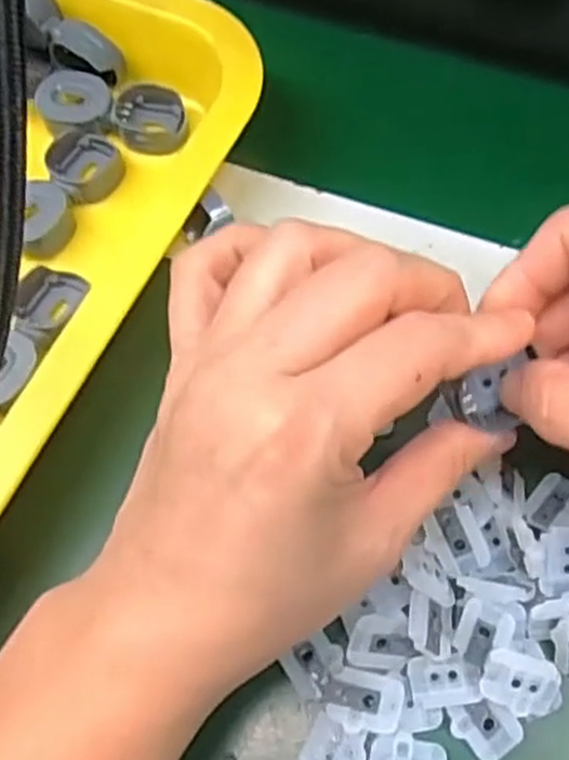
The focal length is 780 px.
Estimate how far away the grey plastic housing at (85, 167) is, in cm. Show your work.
Opposite edges: (58, 137), (113, 191)
Real size ≈ 3.0 cm
Apparent size = sqrt((113 - 58)^2 + (191 - 137)^2) = 77 px
Distance from the camera = focal length * real size / apparent size = 780 * 3.0 / 77 = 30.4 cm
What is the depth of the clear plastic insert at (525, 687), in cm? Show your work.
Opposite edges: (479, 682), (561, 682)
Real size ≈ 2.3 cm
Apparent size = 561 - 479 = 82 px
Distance from the camera = focal length * real size / apparent size = 780 * 2.3 / 82 = 21.9 cm
